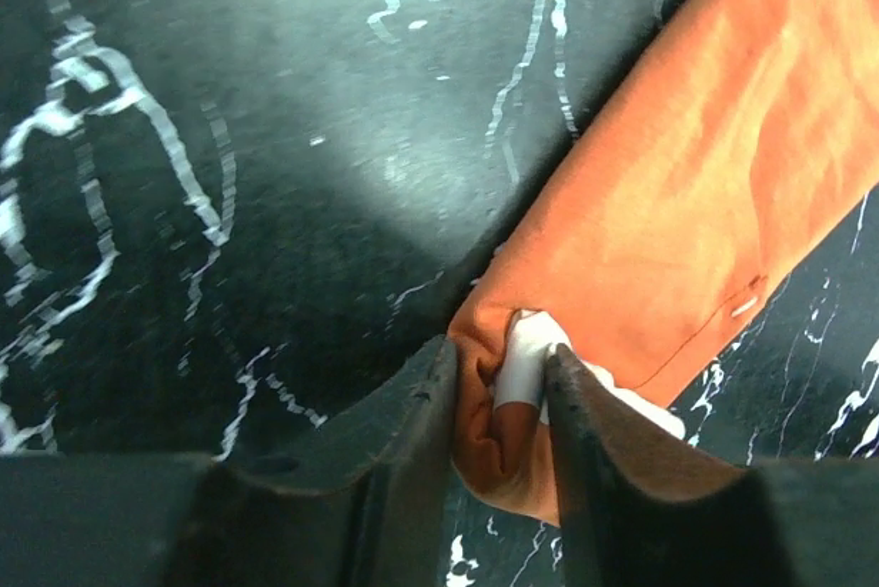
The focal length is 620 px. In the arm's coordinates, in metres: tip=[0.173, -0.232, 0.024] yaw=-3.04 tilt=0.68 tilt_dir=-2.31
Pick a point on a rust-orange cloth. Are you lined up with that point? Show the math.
Rust-orange cloth: at (782, 96)
Spot straight below the gripper: (498, 353)
Offset right in the image ≈ 0.089 m
Offset up in the image ≈ 0.053 m
Image right, in the arm's axes = (cos(yaw), sin(yaw)) = (cos(-3.04), sin(-3.04)) = (-0.995, -0.101)
Image up, in the arm's axes = (-sin(yaw), cos(yaw)) = (0.101, -0.995)
Move = offset right × image right + offset up × image up = 0.089 × (-0.995, -0.101) + 0.053 × (0.101, -0.995) = (-0.083, -0.062) m
Target = tip + move = (0.173, -0.232) + (-0.083, -0.062) = (0.090, -0.294) m
Distance to move = √((-0.083)² + (-0.062)²) = 0.104 m
Lined up (within 0.02 m)? 0.104 ≥ 0.02, so no
